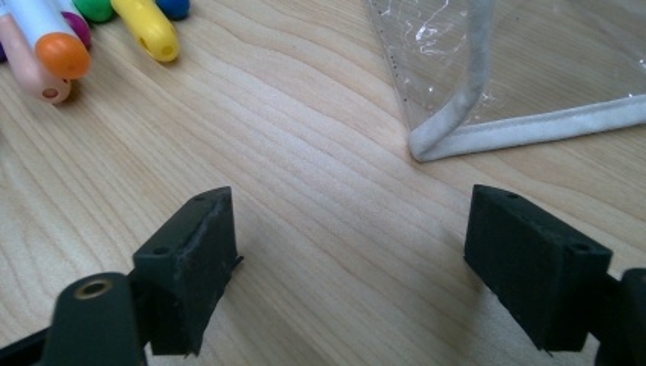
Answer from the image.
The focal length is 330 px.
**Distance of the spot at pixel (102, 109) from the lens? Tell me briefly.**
From the viewpoint of this photo, the spot at pixel (102, 109) is 5.2in away.

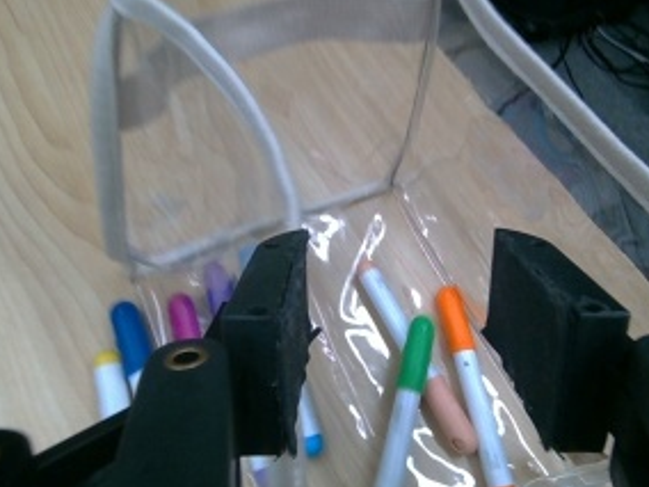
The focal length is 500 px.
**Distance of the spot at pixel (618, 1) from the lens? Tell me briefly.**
From the viewpoint of this photo, the spot at pixel (618, 1) is 63.2in away.

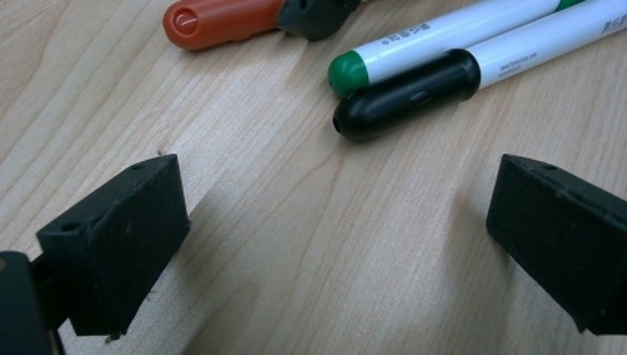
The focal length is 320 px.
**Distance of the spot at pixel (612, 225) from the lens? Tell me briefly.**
From the viewpoint of this photo, the spot at pixel (612, 225) is 2.0in away.

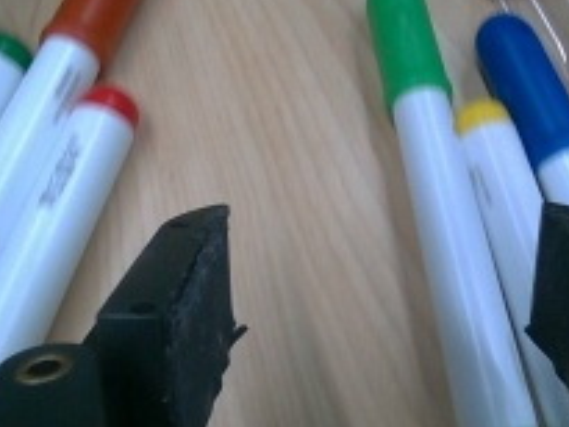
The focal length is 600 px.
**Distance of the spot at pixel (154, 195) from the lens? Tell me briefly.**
From the viewpoint of this photo, the spot at pixel (154, 195) is 5.9in away.

